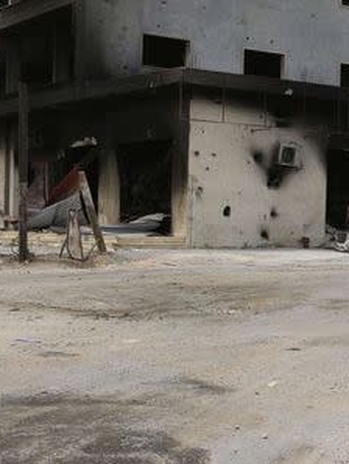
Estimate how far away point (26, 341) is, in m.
9.199
